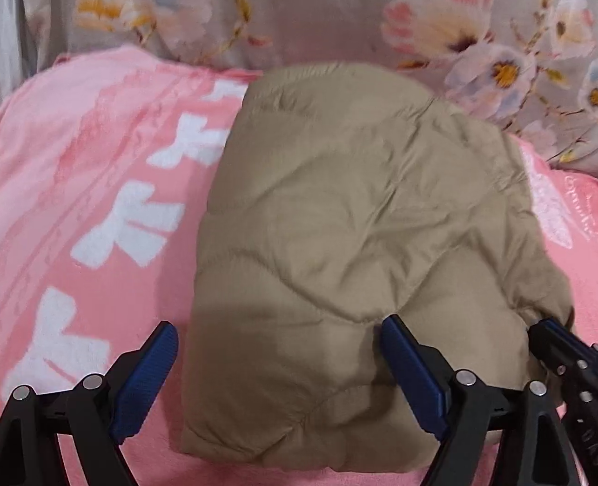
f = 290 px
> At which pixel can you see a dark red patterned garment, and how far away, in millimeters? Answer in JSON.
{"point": null, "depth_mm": null}
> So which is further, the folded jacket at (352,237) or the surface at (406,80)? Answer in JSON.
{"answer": "surface at (406,80)"}
